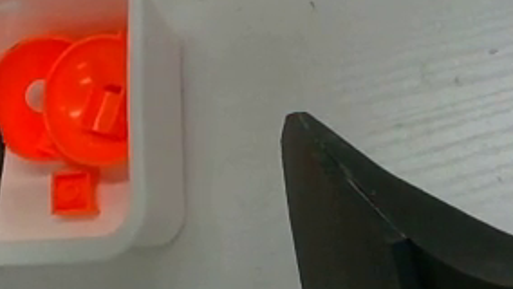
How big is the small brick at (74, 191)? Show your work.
True size ≈ 1.6 cm
Endpoints: (74, 170), (74, 215)
Size in pixels = 215 − 170 = 45 px
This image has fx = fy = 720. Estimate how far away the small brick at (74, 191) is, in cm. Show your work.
Distance = focal length × true size ÷ size in pixels = 720 × 1.6 ÷ 45 = 25.6 cm
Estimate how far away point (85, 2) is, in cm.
25.2
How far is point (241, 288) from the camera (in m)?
0.242
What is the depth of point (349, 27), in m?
0.257
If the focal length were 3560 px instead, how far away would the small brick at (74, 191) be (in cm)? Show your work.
Distance = focal length × true size ÷ size in pixels = 3560 × 1.6 ÷ 45 = 126.6 cm
